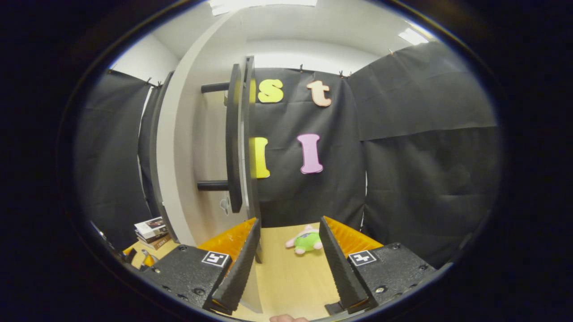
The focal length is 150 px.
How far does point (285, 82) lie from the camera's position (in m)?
1.035

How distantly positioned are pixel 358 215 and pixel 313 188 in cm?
46.9

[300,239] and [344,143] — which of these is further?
[344,143]

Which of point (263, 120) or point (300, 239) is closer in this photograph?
point (300, 239)

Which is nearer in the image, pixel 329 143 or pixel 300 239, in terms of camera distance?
pixel 300 239

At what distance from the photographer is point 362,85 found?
87.6cm

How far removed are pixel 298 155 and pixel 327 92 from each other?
0.674m

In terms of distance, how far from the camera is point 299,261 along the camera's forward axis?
0.527 metres

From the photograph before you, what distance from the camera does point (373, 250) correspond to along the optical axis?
64 mm

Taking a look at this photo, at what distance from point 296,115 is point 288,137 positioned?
215 millimetres

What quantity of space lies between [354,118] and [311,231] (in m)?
0.979

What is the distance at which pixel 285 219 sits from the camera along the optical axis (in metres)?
0.977

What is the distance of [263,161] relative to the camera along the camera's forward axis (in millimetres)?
985

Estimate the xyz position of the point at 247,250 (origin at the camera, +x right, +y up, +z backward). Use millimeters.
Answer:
(-29, -73, -86)

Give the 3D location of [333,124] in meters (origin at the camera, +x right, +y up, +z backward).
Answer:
(0.353, 0.350, -1.020)

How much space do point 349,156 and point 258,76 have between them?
107.0 cm

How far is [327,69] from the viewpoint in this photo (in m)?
1.072

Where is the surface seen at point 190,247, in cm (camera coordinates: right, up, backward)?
(-6.6, -6.4, -6.5)

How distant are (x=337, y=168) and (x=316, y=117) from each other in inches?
18.29

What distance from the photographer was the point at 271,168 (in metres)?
0.983

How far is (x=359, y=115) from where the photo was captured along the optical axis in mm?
981
